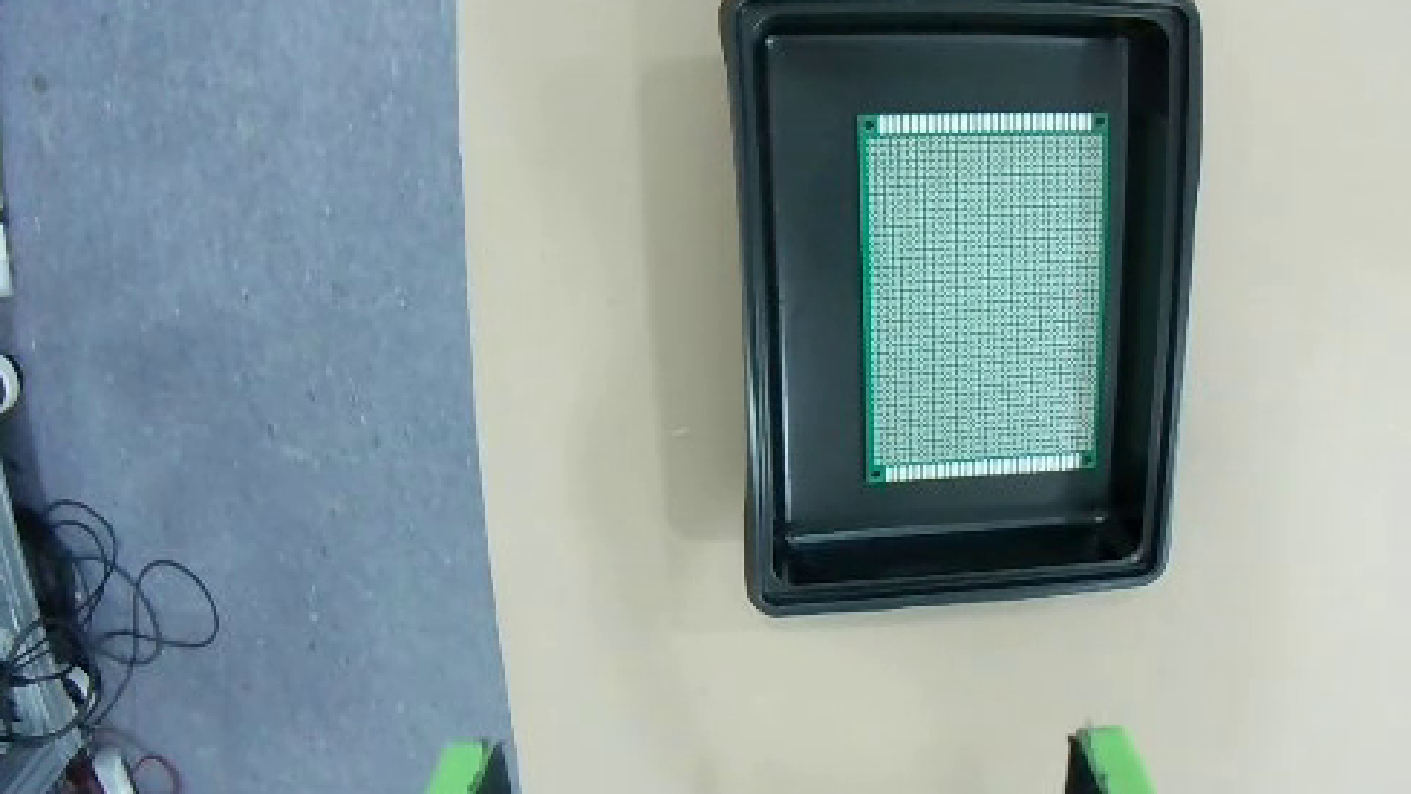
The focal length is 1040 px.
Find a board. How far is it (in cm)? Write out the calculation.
Pixel: (988, 298)
Edge pixels: (982, 114), (991, 475)
Size in the image = sqrt((991 - 982)**2 + (475 - 114)**2) = 361 px
True size ~ 11.9 cm
Distance from the camera = focal length * true size / size in the image = 1040 * 11.9 / 361 = 34.3 cm
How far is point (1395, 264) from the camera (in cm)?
33.0
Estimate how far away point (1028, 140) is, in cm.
30.7
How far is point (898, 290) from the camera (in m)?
0.322
